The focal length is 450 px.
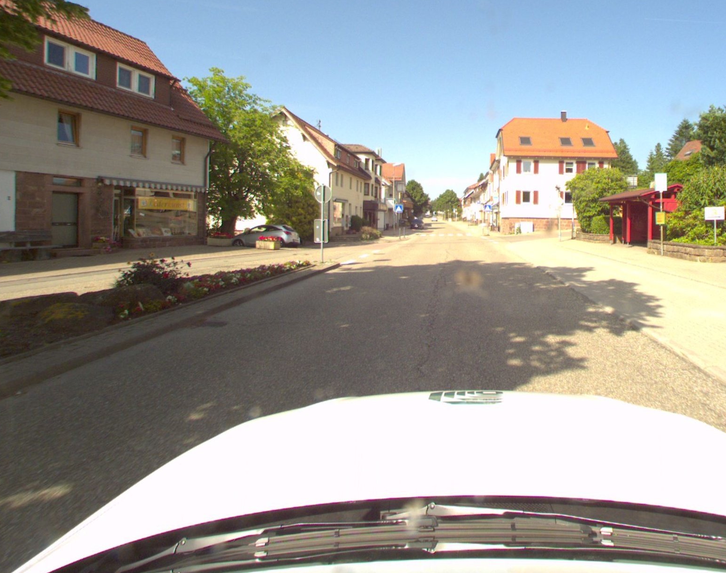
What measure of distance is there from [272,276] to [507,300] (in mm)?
6042

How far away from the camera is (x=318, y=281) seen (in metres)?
12.2

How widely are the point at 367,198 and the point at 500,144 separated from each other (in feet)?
52.0

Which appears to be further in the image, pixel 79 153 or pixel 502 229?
pixel 502 229

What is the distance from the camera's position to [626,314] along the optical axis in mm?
6495

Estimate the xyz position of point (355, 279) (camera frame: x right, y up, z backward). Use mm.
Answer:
(-88, 191, -12231)

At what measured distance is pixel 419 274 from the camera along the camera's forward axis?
12798 millimetres

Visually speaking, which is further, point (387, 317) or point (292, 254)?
point (292, 254)

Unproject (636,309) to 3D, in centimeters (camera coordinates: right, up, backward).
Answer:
(461, -44, -703)

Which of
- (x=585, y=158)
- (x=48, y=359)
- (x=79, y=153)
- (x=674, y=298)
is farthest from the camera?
(x=585, y=158)

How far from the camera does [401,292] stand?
9924 mm

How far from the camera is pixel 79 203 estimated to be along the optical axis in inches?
766

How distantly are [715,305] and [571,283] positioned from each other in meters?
3.04

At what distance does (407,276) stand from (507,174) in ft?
108

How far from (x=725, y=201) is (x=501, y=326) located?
1297 cm

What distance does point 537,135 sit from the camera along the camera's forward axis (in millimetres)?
41158

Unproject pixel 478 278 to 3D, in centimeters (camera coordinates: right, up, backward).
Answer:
(306, 19, -1168)

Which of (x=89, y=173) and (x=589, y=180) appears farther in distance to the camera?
(x=589, y=180)

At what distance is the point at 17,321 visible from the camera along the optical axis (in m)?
7.11

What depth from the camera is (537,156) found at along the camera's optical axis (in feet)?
128

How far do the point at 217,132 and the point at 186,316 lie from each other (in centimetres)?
1948

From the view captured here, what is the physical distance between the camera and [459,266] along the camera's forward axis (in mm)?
14635

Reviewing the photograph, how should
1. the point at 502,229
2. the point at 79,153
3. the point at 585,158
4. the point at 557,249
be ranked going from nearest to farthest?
the point at 79,153 < the point at 557,249 < the point at 585,158 < the point at 502,229
